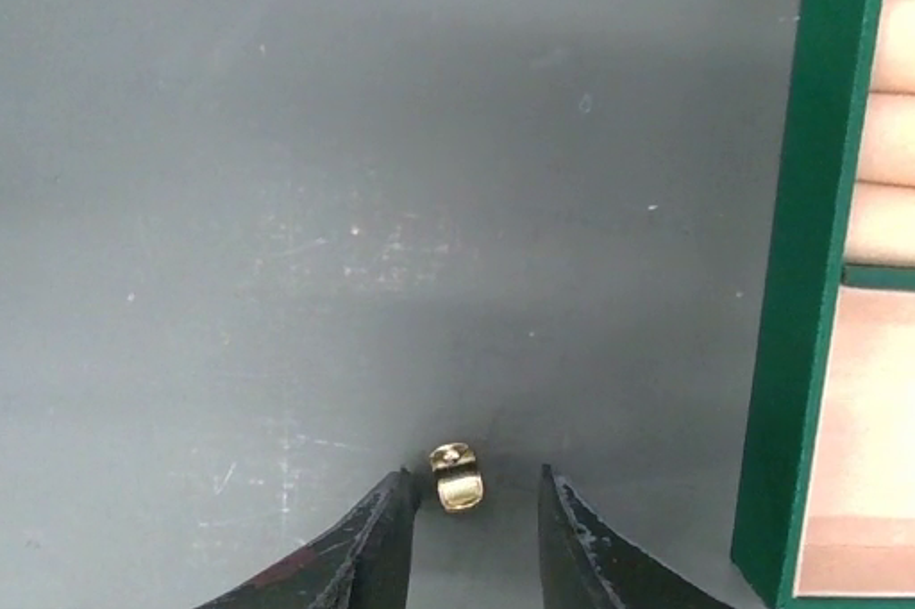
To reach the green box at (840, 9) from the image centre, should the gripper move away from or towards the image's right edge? towards
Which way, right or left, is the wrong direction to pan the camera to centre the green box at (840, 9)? left
